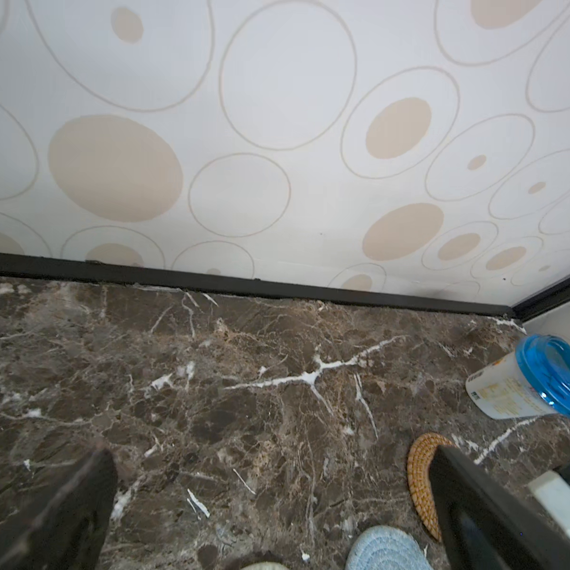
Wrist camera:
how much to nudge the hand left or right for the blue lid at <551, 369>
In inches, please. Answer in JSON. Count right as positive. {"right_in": 12.9}
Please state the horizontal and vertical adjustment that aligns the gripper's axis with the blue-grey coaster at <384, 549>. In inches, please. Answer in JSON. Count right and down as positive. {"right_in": 4.1, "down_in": 10.0}
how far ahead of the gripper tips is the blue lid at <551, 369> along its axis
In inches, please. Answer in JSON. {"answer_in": 9.1}
